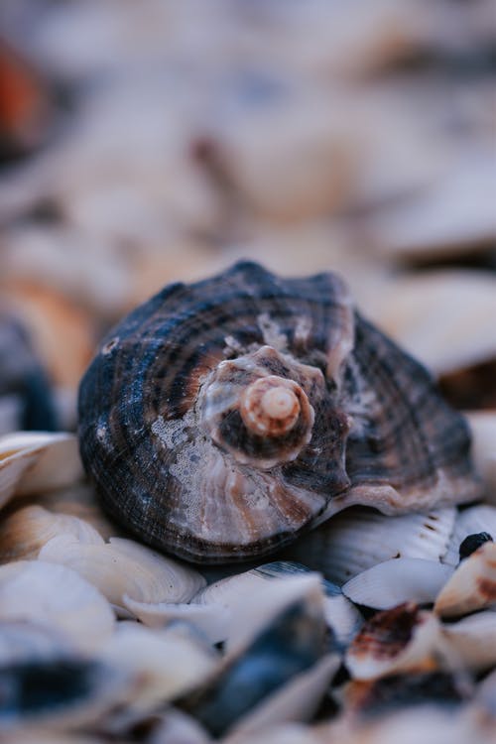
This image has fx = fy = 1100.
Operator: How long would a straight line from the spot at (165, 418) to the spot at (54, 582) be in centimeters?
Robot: 3 centimeters.
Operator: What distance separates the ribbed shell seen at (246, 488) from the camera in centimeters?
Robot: 14 centimeters.
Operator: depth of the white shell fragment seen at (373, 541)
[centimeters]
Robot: 15 centimeters.
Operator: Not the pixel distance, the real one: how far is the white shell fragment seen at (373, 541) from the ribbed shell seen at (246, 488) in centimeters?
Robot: 2 centimeters.
